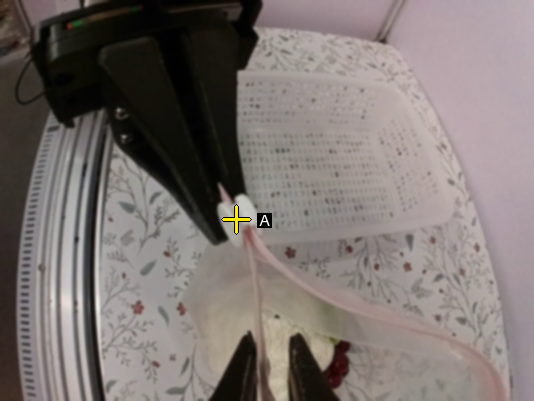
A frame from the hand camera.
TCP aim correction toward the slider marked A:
1.1 cm left / 4.2 cm up
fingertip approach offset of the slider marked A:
1.8 cm
